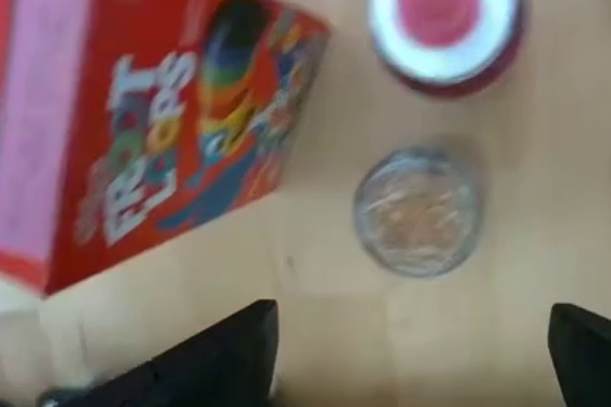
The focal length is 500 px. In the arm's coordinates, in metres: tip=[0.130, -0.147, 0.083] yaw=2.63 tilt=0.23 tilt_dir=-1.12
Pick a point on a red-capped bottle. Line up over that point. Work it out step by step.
Red-capped bottle: pixel (442, 16)
Going straight down, the gripper lands at: (427, 269)
Error right in the image ≈ 0.005 m
Error up in the image ≈ 0.062 m
Image right, in the arm's axes = (cos(yaw), sin(yaw)) = (cos(2.63), sin(2.63)) = (-0.872, 0.490)
Image up, in the arm's axes = (-sin(yaw), cos(yaw)) = (-0.490, -0.872)
Move = error right · image right + error up · image up = 0.005 · (-0.872, 0.490) + 0.062 · (-0.490, -0.872) = (-0.035, -0.052) m
Target = tip + move = (0.130, -0.147) + (-0.035, -0.052) = (0.095, -0.199) m
Distance to move = √((-0.035)² + (-0.052)²) = 0.063 m
Lined up already (within 0.02 m)? 0.063 ≥ 0.02, so no
